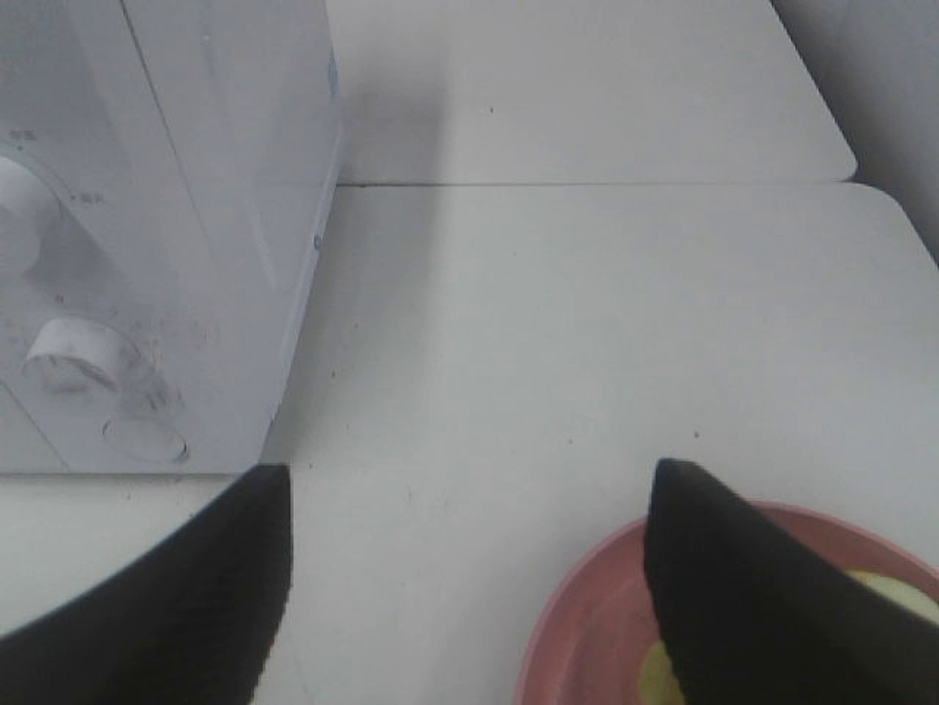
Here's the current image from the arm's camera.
In the camera picture, the jaws need to travel toward the sandwich at pixel [658, 676] by going down.
For a straight-on approach to the plate at pixel [587, 635], shift the end effector 0.053m to the right and 0.162m down.
In the left-right direction, the sandwich at pixel [658, 676] is displaced from the claw by 0.078m to the right.
